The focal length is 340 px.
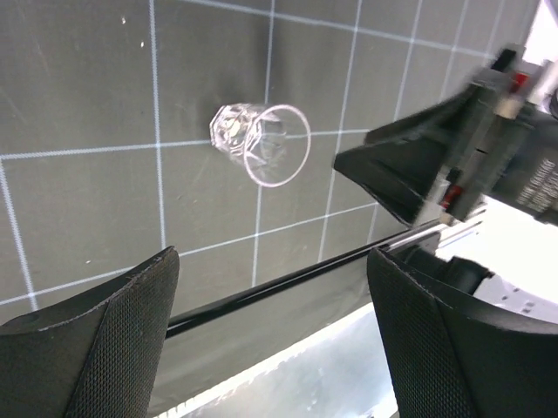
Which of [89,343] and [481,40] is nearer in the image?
[89,343]

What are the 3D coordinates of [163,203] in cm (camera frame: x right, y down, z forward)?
(-10.2, -0.7, 29.9)

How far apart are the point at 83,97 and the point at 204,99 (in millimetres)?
91

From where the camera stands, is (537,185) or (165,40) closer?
(537,185)

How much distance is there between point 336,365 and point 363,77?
1.580 feet

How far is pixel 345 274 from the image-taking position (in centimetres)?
52.1

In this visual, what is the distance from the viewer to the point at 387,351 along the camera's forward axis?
0.398 feet

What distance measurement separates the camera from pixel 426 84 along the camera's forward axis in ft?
1.547

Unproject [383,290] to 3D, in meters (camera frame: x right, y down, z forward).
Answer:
(0.038, 0.029, 0.126)

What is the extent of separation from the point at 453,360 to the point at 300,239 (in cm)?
35.3

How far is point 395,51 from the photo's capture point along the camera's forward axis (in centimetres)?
40.8

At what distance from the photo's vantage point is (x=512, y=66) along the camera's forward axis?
0.640ft

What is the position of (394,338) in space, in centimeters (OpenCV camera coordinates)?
(3.8, 4.3, 11.4)

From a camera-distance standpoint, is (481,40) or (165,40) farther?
(481,40)

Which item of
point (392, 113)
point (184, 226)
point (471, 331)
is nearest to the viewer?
point (471, 331)

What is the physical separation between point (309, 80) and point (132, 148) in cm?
18.6

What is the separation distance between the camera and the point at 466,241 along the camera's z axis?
78.7 centimetres

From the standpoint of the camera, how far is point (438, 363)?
8.4 centimetres

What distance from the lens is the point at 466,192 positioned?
20.2 centimetres

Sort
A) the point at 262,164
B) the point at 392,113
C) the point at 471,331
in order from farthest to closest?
the point at 392,113 > the point at 262,164 > the point at 471,331

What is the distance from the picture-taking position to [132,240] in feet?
0.965

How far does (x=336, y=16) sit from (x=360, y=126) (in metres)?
0.129

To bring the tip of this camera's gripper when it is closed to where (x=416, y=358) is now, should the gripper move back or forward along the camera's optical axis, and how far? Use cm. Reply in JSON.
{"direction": "back", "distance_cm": 5.2}

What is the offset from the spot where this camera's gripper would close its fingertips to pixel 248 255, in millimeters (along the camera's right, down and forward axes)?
(-32, 32, 235)

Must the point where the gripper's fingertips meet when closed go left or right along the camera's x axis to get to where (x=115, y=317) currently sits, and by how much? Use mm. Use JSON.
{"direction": "left", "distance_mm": 40}

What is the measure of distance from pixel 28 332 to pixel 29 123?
0.214 m

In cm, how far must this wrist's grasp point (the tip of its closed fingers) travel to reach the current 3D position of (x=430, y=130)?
11.9
